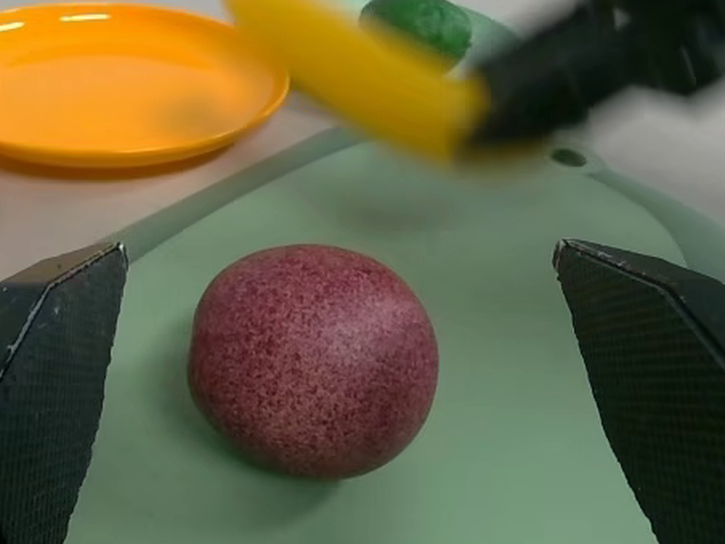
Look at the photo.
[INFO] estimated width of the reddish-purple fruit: 6.2 centimeters.
